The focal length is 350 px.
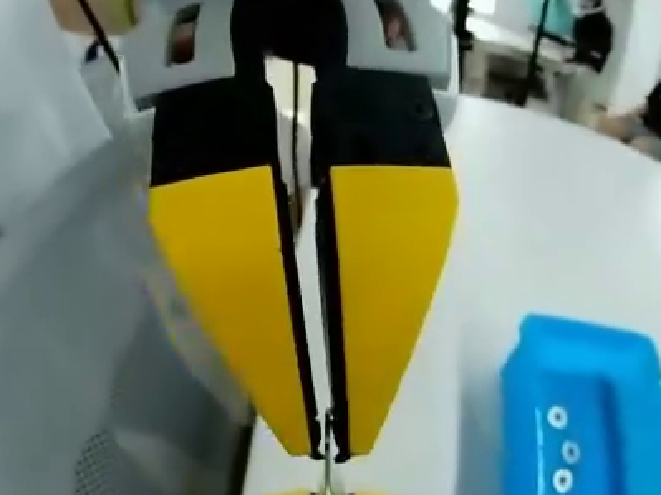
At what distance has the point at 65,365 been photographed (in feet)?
0.51

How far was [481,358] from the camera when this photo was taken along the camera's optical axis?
222 millimetres

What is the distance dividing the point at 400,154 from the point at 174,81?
4.6 cm

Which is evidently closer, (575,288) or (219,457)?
(219,457)

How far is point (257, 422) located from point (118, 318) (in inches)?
4.64

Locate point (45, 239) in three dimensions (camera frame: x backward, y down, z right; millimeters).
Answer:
(-148, -14, -156)

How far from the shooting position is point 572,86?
5.064ft

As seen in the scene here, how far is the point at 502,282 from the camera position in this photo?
0.27m

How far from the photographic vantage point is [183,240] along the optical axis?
0.05 metres

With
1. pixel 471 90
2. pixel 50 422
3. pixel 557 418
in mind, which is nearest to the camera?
pixel 50 422

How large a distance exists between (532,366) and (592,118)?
8.387ft

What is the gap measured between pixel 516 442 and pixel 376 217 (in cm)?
18.6

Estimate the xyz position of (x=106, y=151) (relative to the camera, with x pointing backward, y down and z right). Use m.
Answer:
(-0.188, -0.069, -0.141)

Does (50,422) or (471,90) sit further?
(471,90)

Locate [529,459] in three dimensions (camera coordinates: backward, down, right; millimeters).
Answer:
(-137, 105, 107)

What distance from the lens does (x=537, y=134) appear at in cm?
52.0

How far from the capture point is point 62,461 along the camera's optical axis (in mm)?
125

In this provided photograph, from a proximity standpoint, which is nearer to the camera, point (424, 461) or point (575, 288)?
point (424, 461)

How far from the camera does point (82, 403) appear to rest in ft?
0.52

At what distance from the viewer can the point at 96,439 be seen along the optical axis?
15.6cm

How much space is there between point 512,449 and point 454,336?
92 mm

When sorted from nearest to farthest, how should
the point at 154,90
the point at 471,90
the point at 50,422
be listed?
the point at 154,90 < the point at 50,422 < the point at 471,90

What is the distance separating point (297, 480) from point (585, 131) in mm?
812
